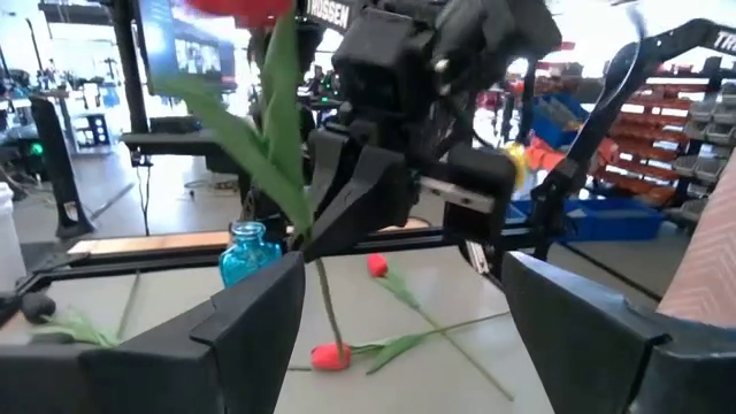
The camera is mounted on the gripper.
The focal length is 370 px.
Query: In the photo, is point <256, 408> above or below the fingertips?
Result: Below
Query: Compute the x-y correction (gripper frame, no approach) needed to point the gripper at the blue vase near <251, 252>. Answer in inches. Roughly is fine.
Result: 7 inches left, 7 inches down
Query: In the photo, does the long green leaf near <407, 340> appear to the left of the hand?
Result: No
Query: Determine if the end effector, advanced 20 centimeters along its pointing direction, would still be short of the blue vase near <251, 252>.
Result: Yes
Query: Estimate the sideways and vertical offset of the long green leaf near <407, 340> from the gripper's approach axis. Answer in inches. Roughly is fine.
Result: 1 inch right, then 11 inches down
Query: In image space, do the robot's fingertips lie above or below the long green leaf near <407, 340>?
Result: Above
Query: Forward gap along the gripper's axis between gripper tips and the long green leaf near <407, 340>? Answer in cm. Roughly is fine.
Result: 31 centimeters
